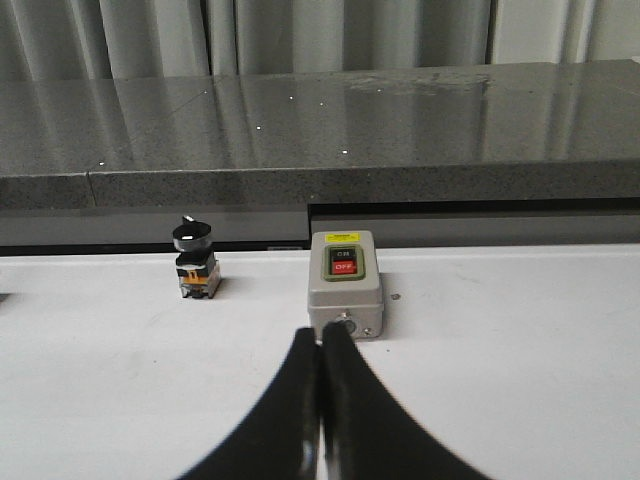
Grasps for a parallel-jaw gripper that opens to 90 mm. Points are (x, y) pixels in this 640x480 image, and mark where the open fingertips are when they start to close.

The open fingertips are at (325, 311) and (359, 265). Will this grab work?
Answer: No

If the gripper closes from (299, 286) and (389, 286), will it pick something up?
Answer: Yes

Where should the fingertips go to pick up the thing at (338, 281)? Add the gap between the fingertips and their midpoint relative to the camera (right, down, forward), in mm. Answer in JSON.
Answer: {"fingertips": [[298, 287], [388, 284]], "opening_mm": 79, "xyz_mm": [23, 50, 430]}

